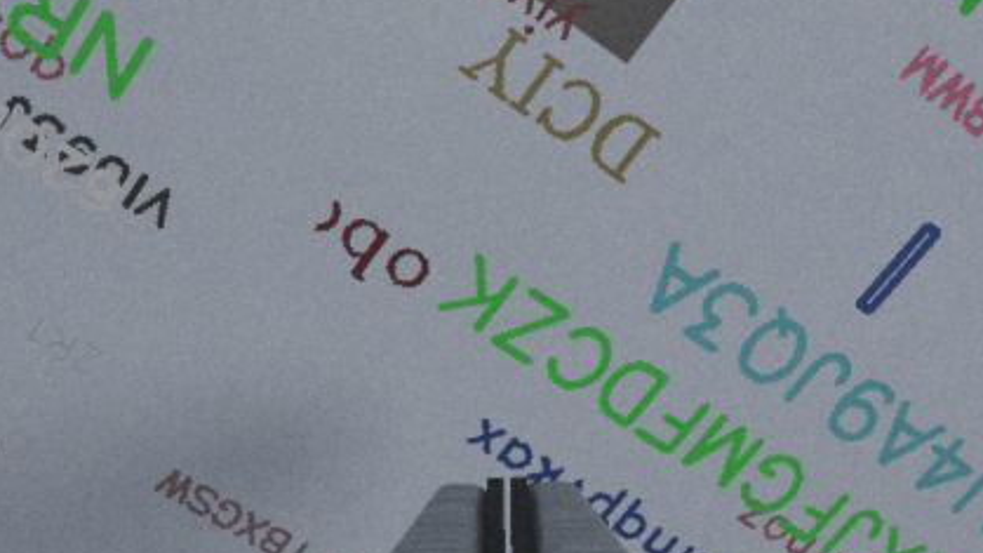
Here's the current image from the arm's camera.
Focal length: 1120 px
I need to point straight at the sheet of paper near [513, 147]. How much left/right, how much up/down?
A) 0.1 cm right, then 3.3 cm down
B) 0.1 cm right, then 3.3 cm up

B) 0.1 cm right, then 3.3 cm up

